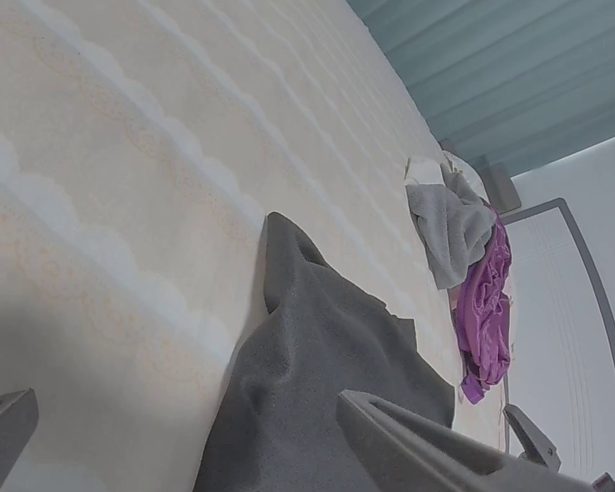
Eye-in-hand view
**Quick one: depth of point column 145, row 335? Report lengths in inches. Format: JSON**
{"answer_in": 4.3}

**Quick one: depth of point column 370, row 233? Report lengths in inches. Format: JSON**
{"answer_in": 13.0}

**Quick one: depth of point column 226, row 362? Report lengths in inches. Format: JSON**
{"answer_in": 5.5}

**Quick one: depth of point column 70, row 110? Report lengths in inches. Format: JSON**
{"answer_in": 4.0}

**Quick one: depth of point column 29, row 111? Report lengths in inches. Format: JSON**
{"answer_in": 3.4}

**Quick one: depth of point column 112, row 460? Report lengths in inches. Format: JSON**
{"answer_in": 3.3}

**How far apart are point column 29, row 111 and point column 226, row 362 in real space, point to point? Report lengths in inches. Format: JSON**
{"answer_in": 5.3}

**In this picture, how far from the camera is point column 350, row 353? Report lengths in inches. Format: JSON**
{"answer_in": 7.5}

